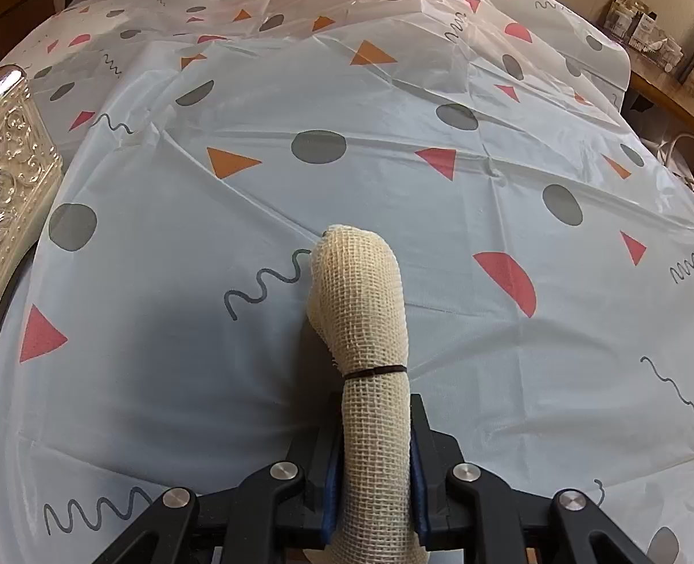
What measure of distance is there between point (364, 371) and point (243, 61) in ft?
0.860

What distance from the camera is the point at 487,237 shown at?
16.7 centimetres

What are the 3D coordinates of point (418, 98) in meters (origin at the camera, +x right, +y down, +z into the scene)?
(0.048, -0.131, 0.223)

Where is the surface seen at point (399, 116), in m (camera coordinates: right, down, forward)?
(0.032, -0.109, 0.210)

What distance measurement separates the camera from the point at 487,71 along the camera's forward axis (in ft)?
0.837

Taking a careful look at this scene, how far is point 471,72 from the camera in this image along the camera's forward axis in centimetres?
24.6

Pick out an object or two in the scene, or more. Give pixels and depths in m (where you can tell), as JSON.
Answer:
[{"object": "patterned tablecloth", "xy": [439, 185], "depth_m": 0.182}, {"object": "cream mesh cloth roll", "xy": [365, 323]}]

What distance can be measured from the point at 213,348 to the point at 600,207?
0.811ft

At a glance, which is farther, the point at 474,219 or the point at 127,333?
the point at 474,219

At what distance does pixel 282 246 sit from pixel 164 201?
7.3 cm

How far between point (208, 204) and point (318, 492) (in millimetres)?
143

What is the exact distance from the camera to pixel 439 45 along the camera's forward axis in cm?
22.9

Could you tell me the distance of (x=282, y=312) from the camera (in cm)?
13.9

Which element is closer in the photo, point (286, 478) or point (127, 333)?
point (286, 478)

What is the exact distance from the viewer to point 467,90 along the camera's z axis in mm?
236

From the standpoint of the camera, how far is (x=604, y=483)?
105 mm

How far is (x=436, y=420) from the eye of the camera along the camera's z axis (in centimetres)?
12.1

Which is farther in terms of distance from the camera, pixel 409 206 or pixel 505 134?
pixel 505 134
